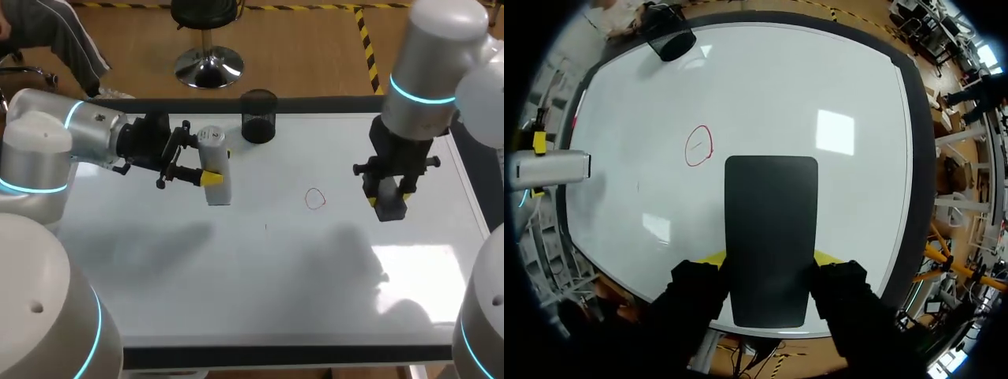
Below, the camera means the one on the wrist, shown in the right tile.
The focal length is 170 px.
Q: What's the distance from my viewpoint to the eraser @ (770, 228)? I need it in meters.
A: roughly 0.085 m
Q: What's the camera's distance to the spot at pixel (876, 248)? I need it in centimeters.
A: roughly 20.9 cm
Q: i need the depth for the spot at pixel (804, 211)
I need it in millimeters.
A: roughly 85 mm
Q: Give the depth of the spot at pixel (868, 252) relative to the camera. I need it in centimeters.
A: roughly 21.0 cm
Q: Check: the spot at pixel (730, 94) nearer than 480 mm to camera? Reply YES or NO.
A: YES
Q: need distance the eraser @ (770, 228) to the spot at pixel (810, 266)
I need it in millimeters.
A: roughly 33 mm
